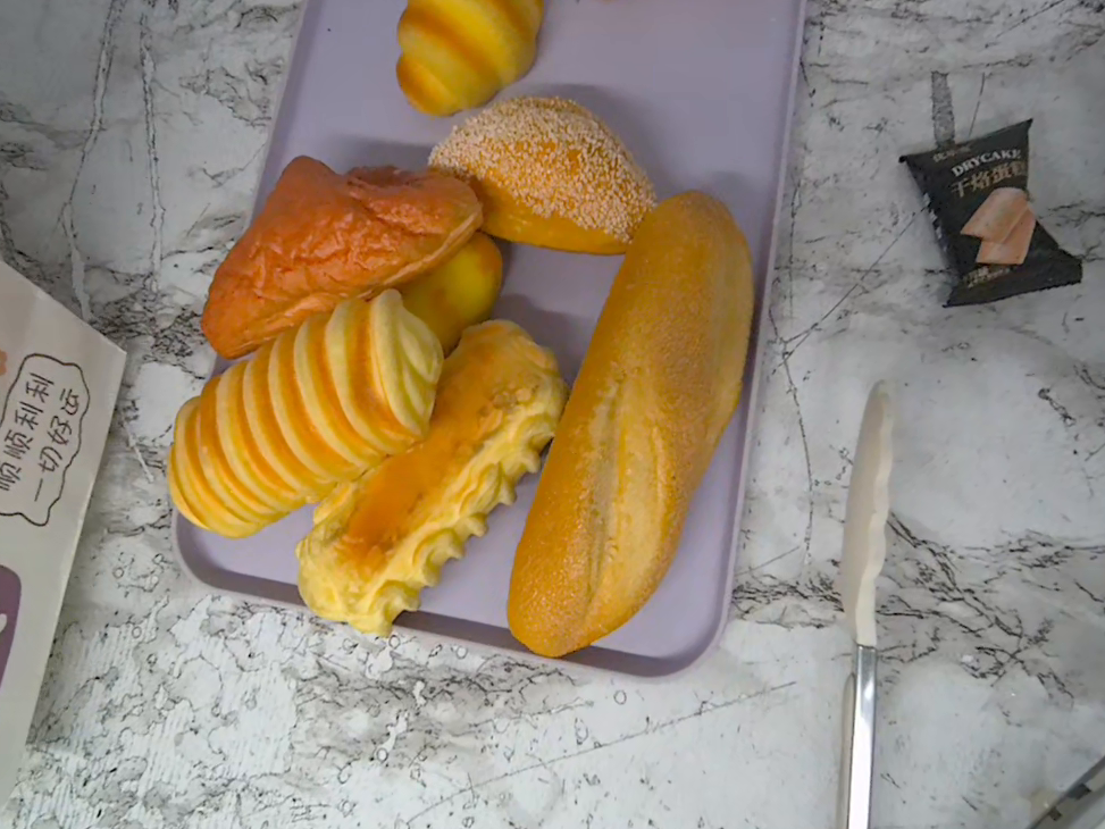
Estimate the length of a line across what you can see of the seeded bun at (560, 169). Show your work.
Actual span ~ 6.9 cm
Endpoints: (488, 234), (607, 128)
Span in pixels = sqrt((607 - 488)**2 + (234 - 128)**2) = 159 px
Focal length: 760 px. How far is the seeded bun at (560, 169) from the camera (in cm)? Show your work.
Depth = focal length * actual span / span in pixels = 760 * 6.9 / 159 = 33.0 cm
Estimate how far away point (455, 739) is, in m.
0.346
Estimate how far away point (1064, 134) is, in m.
0.356
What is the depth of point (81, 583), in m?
0.391
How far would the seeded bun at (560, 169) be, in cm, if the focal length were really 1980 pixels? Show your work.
Depth = focal length * actual span / span in pixels = 1980 * 6.9 / 159 = 85.9 cm
